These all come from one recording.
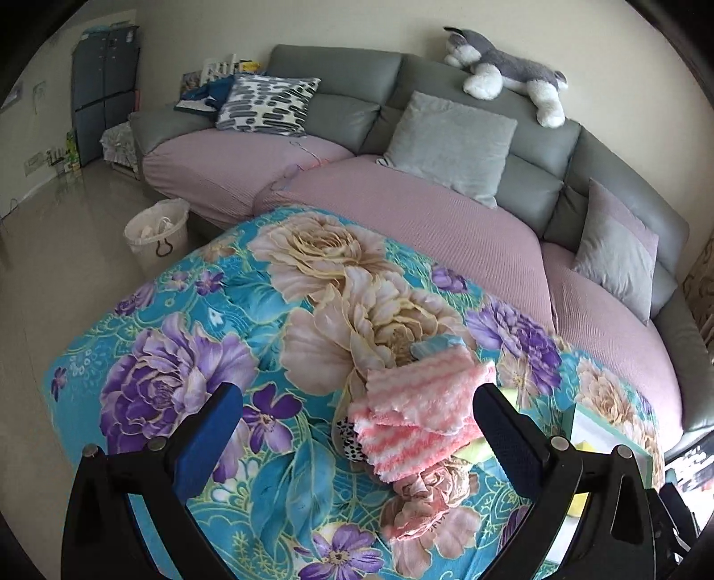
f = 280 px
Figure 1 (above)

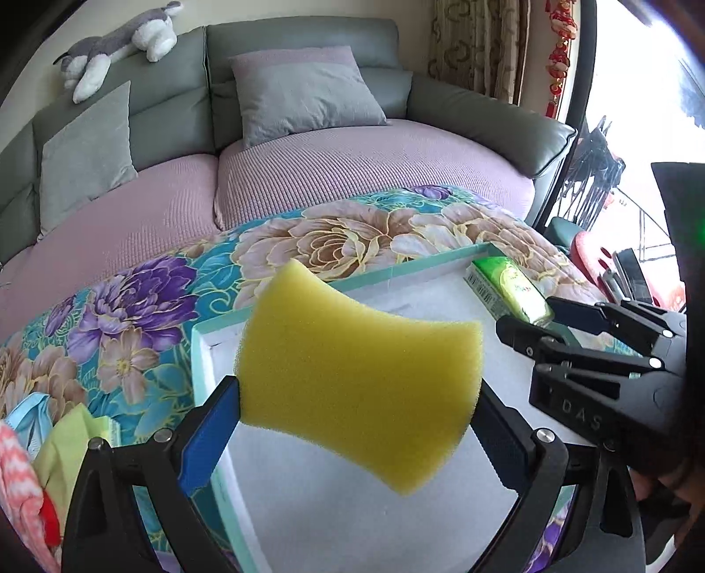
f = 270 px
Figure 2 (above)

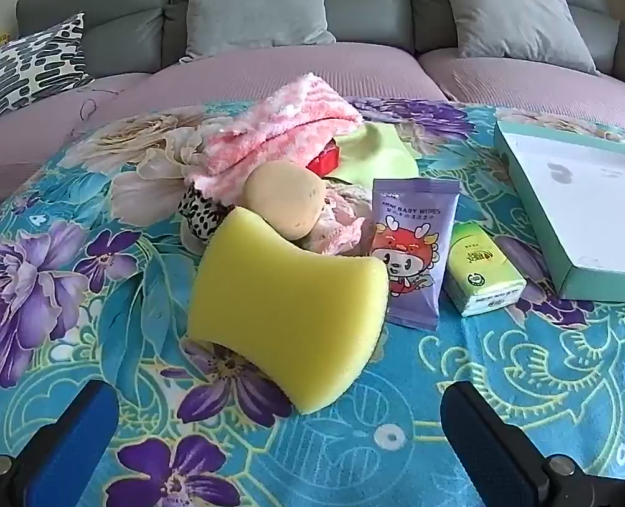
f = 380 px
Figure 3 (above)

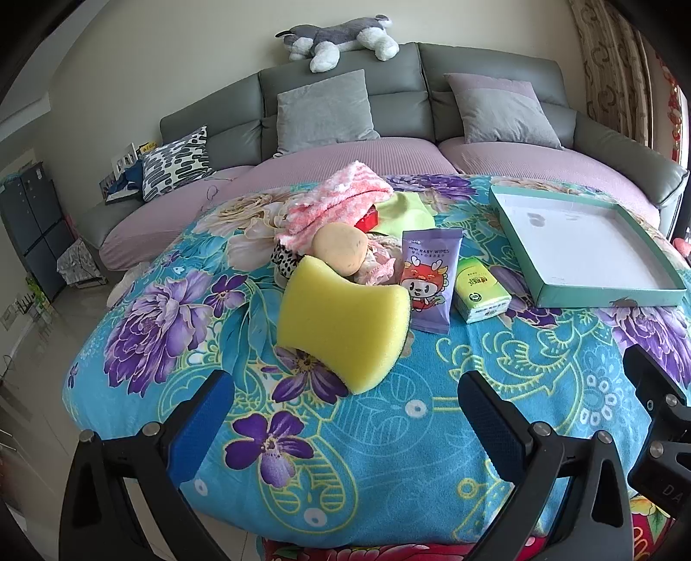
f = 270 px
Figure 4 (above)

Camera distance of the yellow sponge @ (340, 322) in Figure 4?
Somewhere near 7.0 inches.

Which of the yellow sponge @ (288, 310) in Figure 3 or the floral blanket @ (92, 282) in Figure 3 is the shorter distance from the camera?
The yellow sponge.

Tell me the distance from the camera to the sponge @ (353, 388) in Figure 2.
Around 3.7 inches.

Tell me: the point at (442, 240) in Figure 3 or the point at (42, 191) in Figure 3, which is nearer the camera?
Should be the point at (442, 240) in Figure 3.

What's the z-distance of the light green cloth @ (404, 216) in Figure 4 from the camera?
About 11.3 inches.

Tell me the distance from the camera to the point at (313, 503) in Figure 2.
Its depth is about 5.4 inches.

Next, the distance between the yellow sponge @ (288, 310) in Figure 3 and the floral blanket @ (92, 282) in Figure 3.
Close to 7.2 inches.

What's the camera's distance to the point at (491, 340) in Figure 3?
Somewhere near 8.1 inches.

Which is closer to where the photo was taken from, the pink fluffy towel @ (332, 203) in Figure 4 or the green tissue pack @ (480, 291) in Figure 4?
Going with the green tissue pack.

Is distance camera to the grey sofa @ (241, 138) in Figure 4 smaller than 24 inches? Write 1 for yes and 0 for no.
0

